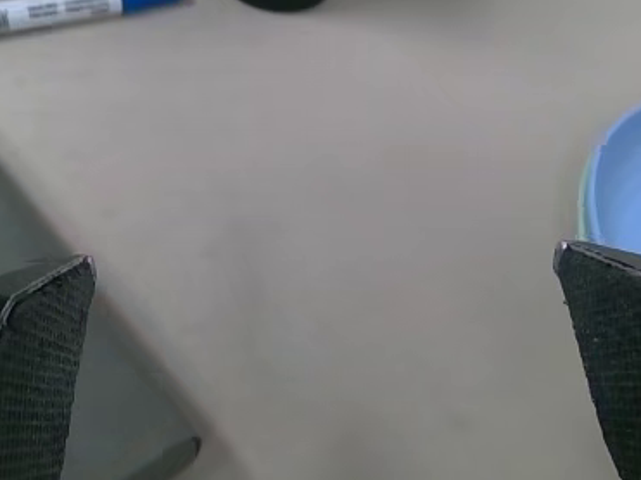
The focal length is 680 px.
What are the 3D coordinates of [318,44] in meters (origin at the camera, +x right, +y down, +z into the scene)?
(-0.001, -0.091, 0.319)

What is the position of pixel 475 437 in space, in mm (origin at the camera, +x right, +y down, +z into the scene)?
(47, 61, 214)

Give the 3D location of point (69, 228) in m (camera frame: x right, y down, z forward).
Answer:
(-0.090, -0.004, 0.238)

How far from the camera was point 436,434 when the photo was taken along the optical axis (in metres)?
0.21

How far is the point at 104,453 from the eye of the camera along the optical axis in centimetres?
17.1

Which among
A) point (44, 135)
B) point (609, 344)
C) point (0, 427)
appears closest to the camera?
point (0, 427)

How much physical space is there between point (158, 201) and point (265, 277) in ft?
0.17

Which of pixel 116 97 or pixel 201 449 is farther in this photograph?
pixel 116 97

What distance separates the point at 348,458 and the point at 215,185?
0.11 m

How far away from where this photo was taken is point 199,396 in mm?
209

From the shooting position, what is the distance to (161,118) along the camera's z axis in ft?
0.91

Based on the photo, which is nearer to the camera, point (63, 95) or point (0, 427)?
point (0, 427)

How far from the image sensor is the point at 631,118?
11.24 inches

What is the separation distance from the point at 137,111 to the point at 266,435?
147mm

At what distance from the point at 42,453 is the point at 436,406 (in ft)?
0.52

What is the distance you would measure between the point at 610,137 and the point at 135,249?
0.608ft

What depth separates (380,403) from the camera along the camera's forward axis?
0.22 metres

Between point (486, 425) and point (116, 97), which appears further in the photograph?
point (116, 97)

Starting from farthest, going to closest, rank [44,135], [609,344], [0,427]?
1. [44,135]
2. [609,344]
3. [0,427]

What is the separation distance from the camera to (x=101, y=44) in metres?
0.30

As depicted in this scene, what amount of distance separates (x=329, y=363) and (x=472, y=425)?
0.158 ft

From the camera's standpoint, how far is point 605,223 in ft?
0.87

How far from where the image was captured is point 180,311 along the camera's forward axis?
226mm
